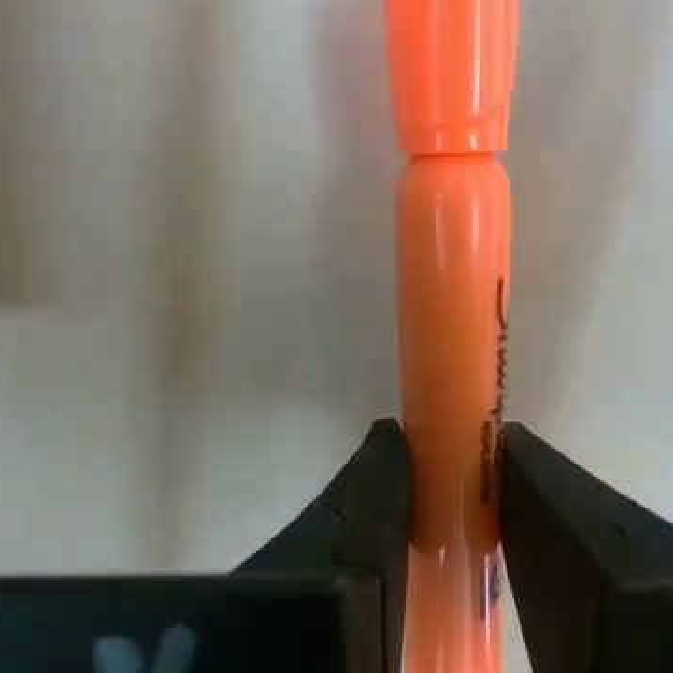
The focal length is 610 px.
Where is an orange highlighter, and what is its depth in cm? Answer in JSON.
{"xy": [451, 36], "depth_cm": 7.7}
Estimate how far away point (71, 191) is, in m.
0.090
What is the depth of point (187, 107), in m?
0.091
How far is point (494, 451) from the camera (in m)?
0.093
